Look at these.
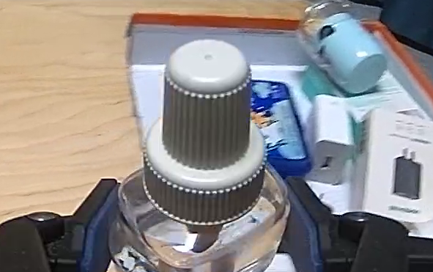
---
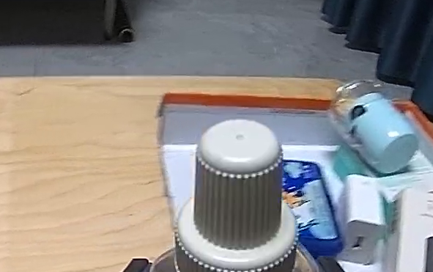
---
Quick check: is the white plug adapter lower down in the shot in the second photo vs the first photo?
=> Yes
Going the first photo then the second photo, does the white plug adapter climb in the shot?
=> No
